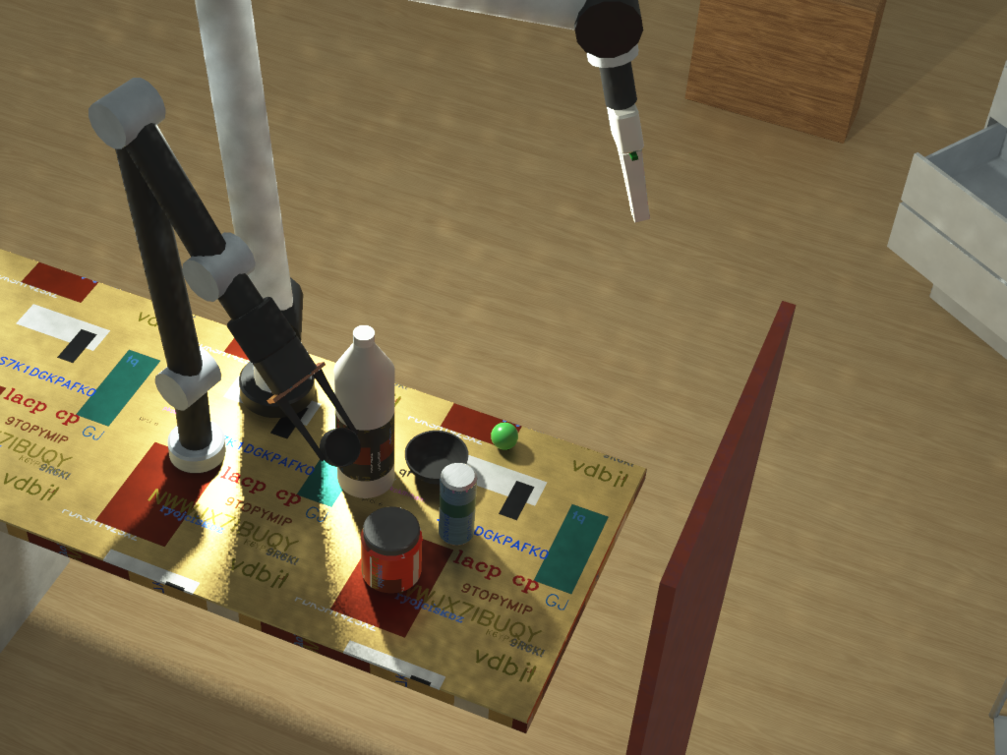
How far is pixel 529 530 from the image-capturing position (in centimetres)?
249.0

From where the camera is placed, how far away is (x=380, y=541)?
7.655 feet

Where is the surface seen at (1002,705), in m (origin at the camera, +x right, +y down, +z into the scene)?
(1.003, 0.659, 3.331)

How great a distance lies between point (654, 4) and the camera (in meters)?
5.085

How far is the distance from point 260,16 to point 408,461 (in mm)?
2748

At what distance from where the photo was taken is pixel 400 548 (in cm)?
232.7

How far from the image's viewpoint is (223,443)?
2.537 m

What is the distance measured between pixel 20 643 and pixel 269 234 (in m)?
1.407

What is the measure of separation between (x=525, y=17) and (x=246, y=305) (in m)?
0.532

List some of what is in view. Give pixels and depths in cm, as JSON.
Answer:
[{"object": "bowl", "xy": [434, 454], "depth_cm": 257.6}, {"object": "jar", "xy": [391, 550], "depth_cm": 232.4}]

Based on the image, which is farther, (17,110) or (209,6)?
(17,110)

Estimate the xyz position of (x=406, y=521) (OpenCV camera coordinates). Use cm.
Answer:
(-13.8, 20.5, 236.0)

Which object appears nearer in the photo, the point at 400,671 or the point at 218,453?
the point at 400,671

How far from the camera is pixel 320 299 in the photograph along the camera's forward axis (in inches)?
162.02

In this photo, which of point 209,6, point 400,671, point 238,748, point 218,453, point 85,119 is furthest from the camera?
point 85,119

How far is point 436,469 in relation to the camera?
8.393ft

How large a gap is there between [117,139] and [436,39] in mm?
2891

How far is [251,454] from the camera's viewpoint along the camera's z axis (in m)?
2.565
